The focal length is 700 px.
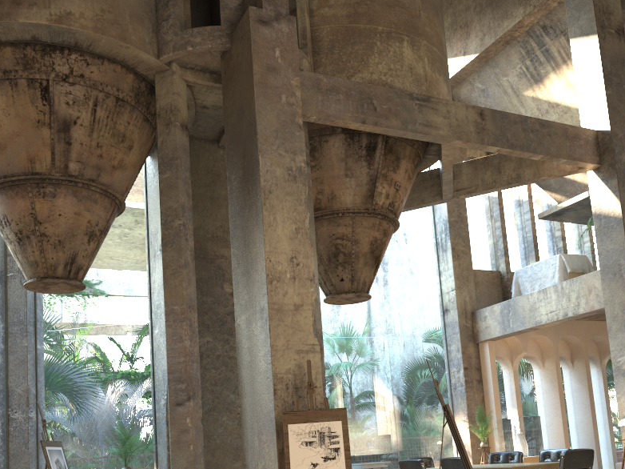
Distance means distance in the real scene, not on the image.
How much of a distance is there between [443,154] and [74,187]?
5.69 m

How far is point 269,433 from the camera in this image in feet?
25.2

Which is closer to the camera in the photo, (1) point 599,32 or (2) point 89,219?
(2) point 89,219

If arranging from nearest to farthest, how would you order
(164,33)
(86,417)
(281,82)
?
(281,82)
(164,33)
(86,417)

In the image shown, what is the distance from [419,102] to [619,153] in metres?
3.96

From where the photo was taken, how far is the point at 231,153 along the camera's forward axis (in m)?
9.40

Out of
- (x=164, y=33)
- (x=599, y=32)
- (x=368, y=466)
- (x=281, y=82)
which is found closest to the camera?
(x=281, y=82)

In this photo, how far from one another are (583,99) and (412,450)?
41302 mm

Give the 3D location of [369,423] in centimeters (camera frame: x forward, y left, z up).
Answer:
(5491, -461, -1508)

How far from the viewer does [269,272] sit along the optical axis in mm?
8114

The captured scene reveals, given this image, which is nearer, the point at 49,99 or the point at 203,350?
the point at 49,99

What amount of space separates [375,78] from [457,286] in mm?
6454

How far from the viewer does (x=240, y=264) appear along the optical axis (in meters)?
8.84

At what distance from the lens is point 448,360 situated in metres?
15.8

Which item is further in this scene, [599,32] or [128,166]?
[599,32]

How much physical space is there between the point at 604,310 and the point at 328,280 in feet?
17.2

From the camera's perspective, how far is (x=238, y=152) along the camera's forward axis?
30.0 ft

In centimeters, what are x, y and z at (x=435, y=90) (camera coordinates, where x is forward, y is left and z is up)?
(1168, -196, 223)

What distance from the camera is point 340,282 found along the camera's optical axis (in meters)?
11.7

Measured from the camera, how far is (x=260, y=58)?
8.96 meters

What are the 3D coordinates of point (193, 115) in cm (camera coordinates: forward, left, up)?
(1128, 182, 178)

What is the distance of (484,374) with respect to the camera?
15.4 metres

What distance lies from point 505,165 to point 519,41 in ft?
11.8
